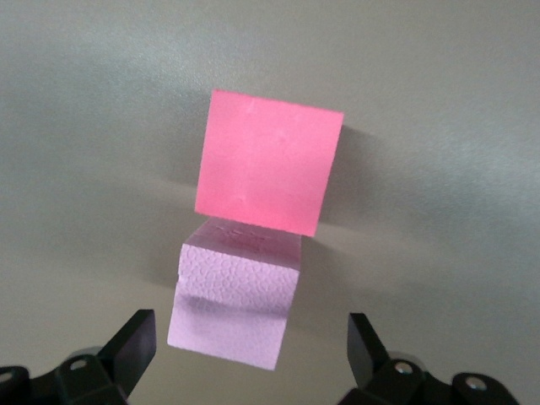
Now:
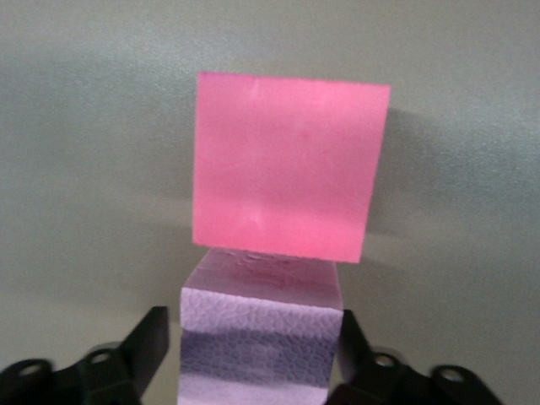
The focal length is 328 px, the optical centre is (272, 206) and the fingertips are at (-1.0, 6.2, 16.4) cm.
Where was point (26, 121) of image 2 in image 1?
[63, 107]
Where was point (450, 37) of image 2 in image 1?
[401, 81]
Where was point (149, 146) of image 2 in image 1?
[163, 138]
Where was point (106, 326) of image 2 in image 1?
[106, 286]
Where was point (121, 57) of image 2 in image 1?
[149, 66]
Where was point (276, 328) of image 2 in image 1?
[249, 280]
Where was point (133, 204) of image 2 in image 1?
[143, 184]
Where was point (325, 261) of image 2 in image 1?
[289, 233]
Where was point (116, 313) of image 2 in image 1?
[117, 275]
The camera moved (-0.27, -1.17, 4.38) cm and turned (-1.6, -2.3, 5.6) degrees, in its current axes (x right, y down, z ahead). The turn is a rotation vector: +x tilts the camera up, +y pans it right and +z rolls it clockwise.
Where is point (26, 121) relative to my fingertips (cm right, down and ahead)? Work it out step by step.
Match in image 1: (63, 107)
Lens distortion: small
Without the rotation = (63, 107) rotated by (1.6, 2.3, -5.6) degrees = (71, 120)
Disparity in x = 71 - 26 = 45 px
Pixels from centre = 71 - 272 = -201 px
Depth = (focal length * move right - pixels from centre * move ahead) / disparity = (328 * (-0.27) - (-201) * 4.38) / 45 = (-88.56 - (-880.38)) / 45 = 791.82 / 45 = 17.6 cm
Right of the camera ~ -13.4 cm
Down from the camera ~ -4.6 cm
Offset = (right, down, depth) - fingertips = (-13.4, -4.6, 17.6) - (-1.0, 6.2, 16.4) = (-12.4, -10.8, 1.2) cm
Between the fingers? no
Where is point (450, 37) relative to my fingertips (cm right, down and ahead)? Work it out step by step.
Match in image 1: (401, 81)
Lens distortion: small
Without the rotation = (401, 81) rotated by (1.6, 2.3, -5.6) degrees = (404, 55)
Disparity in x = 404 - 450 = -46 px
Pixels from centre = 404 - 272 = 132 px
Depth = (focal length * move right - pixels from centre * move ahead) / disparity = (328 * (-0.27) - 132 * 4.38) / (-46) = (-88.56 - 578.16) / (-46) = -666.72 / (-46) = 14.5 cm
Right of the camera = (x - centre x) * depth / focal length = (450 - 272) * 14.5 / 328 = 7.9 cm
Down from the camera = (y - centre y) * depth / focal length = (37 - 206) * 14.5 / 328 = -7.5 cm
Offset = (right, down, depth) - fingertips = (7.9, -7.5, 14.5) - (-1.0, 6.2, 16.4) = (8.9, -13.7, -1.9) cm
Between the fingers? no
